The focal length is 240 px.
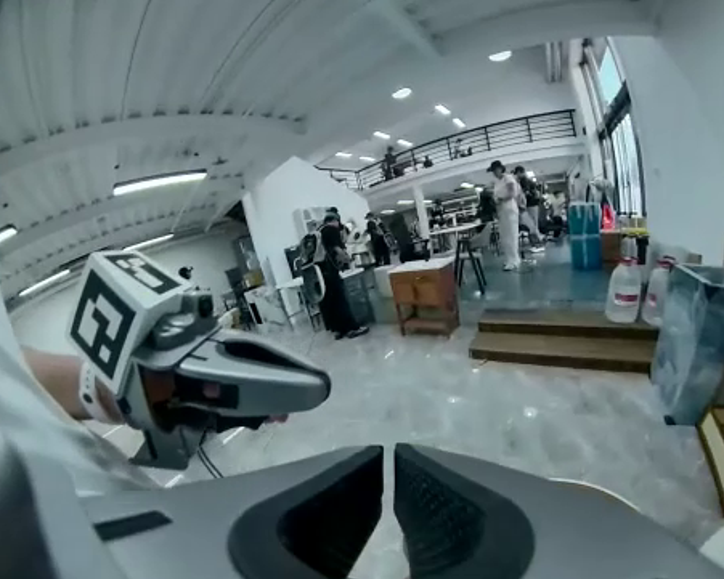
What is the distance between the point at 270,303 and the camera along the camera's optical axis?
13.996ft

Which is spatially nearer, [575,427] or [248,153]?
[575,427]

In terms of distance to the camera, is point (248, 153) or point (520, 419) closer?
point (520, 419)

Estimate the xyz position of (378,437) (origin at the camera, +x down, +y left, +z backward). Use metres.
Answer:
(0.902, -0.081, -1.311)

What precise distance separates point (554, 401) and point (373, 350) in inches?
69.39

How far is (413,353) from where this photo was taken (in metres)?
2.207

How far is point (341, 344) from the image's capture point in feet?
9.517

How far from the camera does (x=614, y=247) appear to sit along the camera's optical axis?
2.237m

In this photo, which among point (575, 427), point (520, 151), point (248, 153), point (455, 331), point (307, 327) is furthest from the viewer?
point (520, 151)

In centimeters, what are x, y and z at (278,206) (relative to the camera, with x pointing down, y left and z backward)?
(-167.5, 166.6, -477.5)

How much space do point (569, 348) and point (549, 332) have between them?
0.254 metres

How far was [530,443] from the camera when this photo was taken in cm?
90.7

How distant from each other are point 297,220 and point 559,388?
5230mm

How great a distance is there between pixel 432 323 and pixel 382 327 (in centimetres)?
76.4

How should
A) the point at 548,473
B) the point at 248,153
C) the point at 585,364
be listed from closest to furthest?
the point at 548,473 → the point at 585,364 → the point at 248,153

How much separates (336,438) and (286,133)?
350.1cm

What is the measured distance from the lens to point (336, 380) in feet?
6.904

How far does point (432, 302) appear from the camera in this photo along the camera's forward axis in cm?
227.0

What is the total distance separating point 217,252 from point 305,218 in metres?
2.250

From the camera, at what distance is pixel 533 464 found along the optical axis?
0.789 metres

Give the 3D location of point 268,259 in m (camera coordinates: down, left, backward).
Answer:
(-0.585, 1.724, -4.475)

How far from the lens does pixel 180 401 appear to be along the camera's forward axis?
0.461 ft

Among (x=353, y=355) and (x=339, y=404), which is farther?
(x=353, y=355)
